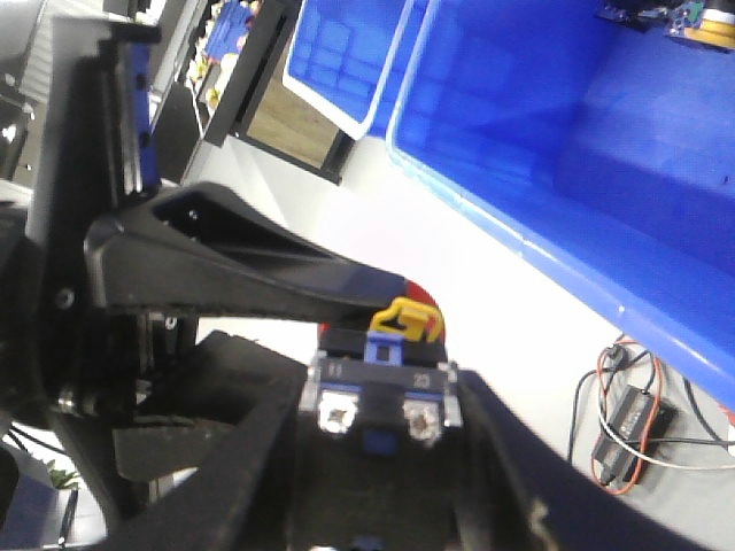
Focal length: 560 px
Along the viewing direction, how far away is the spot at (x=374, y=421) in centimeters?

9.7 cm.

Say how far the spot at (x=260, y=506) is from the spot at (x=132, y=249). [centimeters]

8.3 cm.

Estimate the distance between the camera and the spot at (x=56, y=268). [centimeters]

15.0 cm.

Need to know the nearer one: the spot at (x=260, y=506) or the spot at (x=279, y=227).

The spot at (x=260, y=506).

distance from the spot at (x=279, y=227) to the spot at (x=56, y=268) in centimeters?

6.0 cm.

